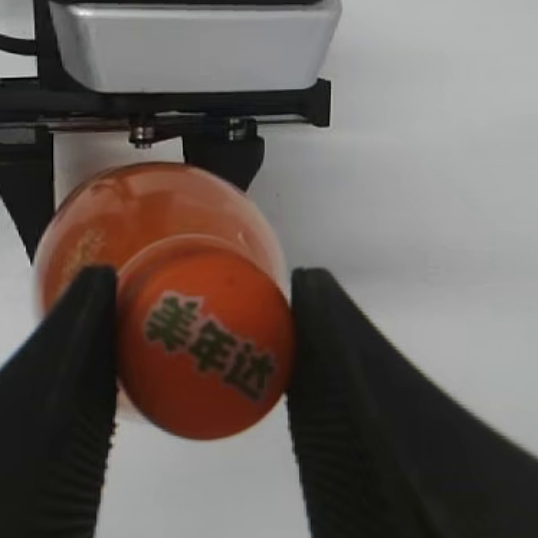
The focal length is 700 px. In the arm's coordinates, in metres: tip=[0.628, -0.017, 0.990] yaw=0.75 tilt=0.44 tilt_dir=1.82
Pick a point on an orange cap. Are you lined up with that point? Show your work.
Orange cap: at (206, 356)
Where the gripper would land: (206, 328)
Offset right in the picture ≈ -0.004 m
Offset up in the picture ≈ -0.001 m
Picture right, in the arm's axes = (cos(yaw), sin(yaw)) = (cos(0.75), sin(0.75)) = (0.732, 0.682)
Picture up, in the arm's axes = (-sin(yaw), cos(yaw)) = (-0.682, 0.732)
Move = offset right · picture right + offset up · picture up = -0.004 · (0.732, 0.682) + (-0.001) · (-0.682, 0.732) = (-0.002, -0.003) m
Goal = tip + move = (0.628, -0.017) + (-0.002, -0.003) = (0.626, -0.020) m
Distance to move = √((-0.002)² + (-0.003)²) = 0.004 m
Lined up (within 0.02 m)? 0.004 < 0.02, so yes
